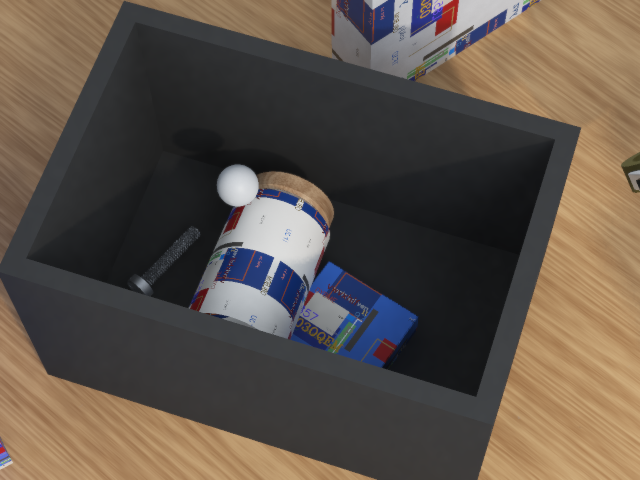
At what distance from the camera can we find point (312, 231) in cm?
100.0

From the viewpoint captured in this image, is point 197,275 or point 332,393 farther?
point 197,275

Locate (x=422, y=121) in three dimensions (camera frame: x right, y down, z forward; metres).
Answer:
(0.064, -0.074, 0.947)

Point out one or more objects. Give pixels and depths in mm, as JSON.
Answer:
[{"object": "ball", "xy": [237, 185], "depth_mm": 985}, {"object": "jar", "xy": [267, 256], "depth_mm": 974}]

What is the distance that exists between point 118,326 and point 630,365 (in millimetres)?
360

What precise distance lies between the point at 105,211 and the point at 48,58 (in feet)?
0.62

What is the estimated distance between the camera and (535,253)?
0.88 m

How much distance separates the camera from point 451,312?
104.7 centimetres

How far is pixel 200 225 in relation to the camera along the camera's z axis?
107.8cm

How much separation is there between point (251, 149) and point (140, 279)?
12.0 centimetres

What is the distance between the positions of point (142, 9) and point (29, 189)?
201 mm

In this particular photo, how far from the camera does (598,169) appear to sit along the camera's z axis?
109.8 cm

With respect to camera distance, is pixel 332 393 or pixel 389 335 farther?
pixel 389 335

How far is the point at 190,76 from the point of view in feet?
3.26

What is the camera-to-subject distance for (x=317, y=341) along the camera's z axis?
1.01 m

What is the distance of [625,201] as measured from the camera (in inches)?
42.75

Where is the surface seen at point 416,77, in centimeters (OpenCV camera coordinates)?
(7.2, -12.2, 112.8)

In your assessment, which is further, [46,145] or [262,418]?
[46,145]
